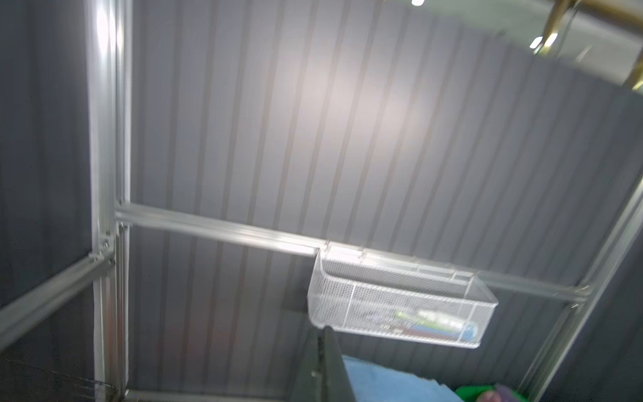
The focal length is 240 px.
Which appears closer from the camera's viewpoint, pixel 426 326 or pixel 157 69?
pixel 157 69

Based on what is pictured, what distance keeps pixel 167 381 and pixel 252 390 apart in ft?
0.739

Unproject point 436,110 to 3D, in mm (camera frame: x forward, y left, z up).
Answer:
(501, -239, 176)

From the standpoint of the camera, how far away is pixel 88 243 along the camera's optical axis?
448mm

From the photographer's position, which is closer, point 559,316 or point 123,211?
point 123,211

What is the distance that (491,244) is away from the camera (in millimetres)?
605

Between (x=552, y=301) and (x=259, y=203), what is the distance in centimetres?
84.8

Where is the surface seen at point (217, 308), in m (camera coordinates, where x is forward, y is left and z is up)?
(0.576, 0.253, -0.246)

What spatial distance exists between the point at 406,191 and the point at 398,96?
0.623 feet

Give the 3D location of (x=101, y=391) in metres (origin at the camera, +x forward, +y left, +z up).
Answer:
(0.557, 0.528, -0.428)

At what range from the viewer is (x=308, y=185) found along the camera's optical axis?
0.519m

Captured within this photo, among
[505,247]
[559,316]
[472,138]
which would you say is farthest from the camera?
[559,316]

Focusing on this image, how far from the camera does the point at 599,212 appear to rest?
613 mm

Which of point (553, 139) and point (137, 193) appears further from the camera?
point (553, 139)

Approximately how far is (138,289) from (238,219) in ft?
0.927

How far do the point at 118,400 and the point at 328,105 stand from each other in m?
0.838

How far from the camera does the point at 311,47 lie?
44.9 cm

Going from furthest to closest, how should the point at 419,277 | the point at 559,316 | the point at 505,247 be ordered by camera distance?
1. the point at 559,316
2. the point at 505,247
3. the point at 419,277

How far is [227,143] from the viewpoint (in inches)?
18.91

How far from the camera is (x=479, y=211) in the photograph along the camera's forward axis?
57.6 cm

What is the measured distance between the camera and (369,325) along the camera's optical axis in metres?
0.476

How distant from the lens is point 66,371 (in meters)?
0.448

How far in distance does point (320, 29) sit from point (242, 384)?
827mm
